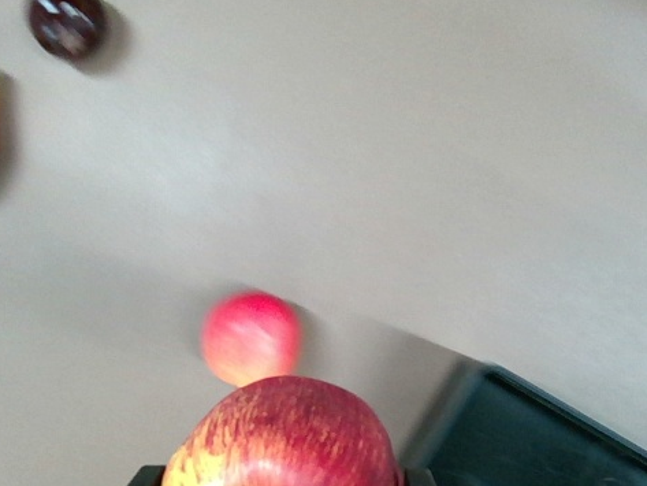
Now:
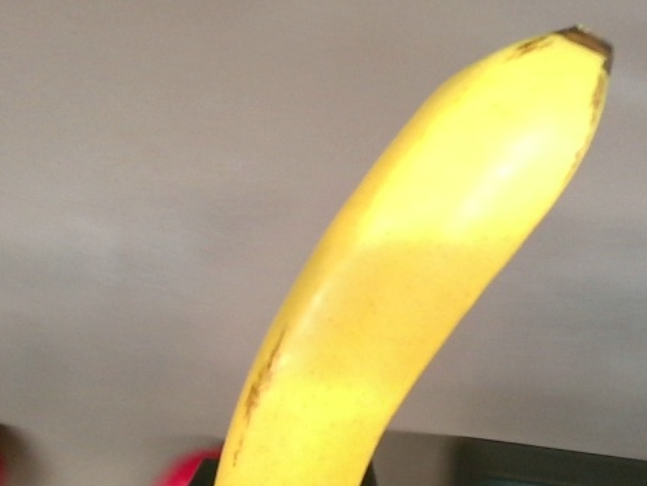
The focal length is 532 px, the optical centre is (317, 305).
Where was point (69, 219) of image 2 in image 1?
[203, 89]
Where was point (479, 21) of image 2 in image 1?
[571, 33]
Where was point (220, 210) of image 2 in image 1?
[324, 118]
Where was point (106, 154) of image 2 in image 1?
[249, 46]
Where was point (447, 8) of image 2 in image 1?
[550, 16]
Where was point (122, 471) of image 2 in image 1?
[181, 298]
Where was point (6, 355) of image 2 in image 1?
[119, 180]
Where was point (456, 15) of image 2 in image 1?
[555, 23]
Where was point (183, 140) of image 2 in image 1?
[313, 55]
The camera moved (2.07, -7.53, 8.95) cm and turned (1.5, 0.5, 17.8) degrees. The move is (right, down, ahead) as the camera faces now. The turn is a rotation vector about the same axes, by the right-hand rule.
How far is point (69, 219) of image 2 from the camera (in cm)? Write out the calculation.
Same point in image 1: (203, 89)
Lens distortion: small
With the camera's turn undone = (203, 89) rotated by (-1.5, -0.5, -17.8) degrees = (141, 150)
Disparity in x = 141 - 69 = 72 px
Pixels from centre = 141 - 317 = -176 px
Depth = (focal length · move right - pixels from centre · move ahead) / disparity = (532 · 2.07 - (-176) · 8.95) / 72 = (1101.24 - (-1575.2)) / 72 = 2676.44 / 72 = 37.2 cm
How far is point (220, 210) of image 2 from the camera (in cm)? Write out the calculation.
Same point in image 1: (324, 118)
Lens distortion: small
With the camera's turn undone = (324, 118) rotated by (-1.5, -0.5, -17.8) degrees = (265, 141)
Disparity in y = 141 - 210 = -69 px
Pixels from centre = 141 - 305 = -164 px
Depth = (focal length · move down - pixels from centre · move ahead) / disparity = (532 · (-7.53) - (-164) · 8.95) / (-69) = (-4005.96 - (-1467.8)) / (-69) = -2538.16 / (-69) = 36.8 cm
